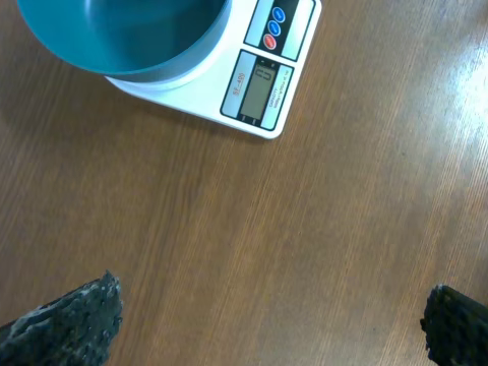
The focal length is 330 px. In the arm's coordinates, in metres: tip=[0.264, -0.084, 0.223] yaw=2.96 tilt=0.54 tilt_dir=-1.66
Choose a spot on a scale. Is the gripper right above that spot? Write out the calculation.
Scale: at (235, 90)
Spot straight below the gripper: (289, 236)
Gap right in the image ≈ -0.054 m
Gap up in the image ≈ 0.140 m
Image right, in the arm's axes = (cos(yaw), sin(yaw)) = (cos(2.96), sin(2.96)) = (-0.984, 0.181)
Image up, in the arm's axes = (-sin(yaw), cos(yaw)) = (-0.181, -0.984)
Move = gap right × image right + gap up × image up = -0.054 × (-0.984, 0.181) + 0.140 × (-0.181, -0.984) = (0.028, -0.148) m
New position = tip + move = (0.264, -0.084) + (0.028, -0.148) = (0.292, -0.232) m
Distance to move = √(0.028² + (-0.148)²) = 0.151 m
Lined up (within 0.02 m)? 0.151 ≥ 0.02, so no
